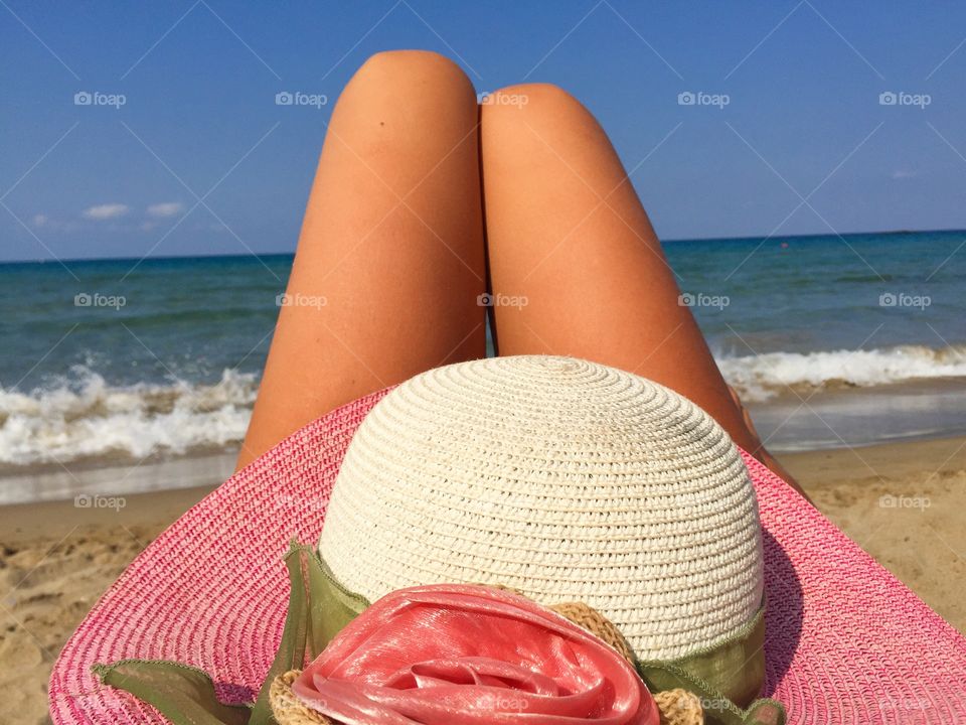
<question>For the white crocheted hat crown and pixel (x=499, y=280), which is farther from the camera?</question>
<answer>Pixel (x=499, y=280).</answer>
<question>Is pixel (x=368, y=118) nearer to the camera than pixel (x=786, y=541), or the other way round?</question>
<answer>Pixel (x=786, y=541).</answer>
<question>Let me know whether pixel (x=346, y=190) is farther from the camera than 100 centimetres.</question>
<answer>No.</answer>
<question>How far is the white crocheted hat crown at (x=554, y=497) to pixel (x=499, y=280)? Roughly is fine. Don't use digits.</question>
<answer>Twenty-eight centimetres.</answer>
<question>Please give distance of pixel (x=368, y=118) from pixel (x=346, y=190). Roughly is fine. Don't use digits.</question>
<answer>Five centimetres.</answer>
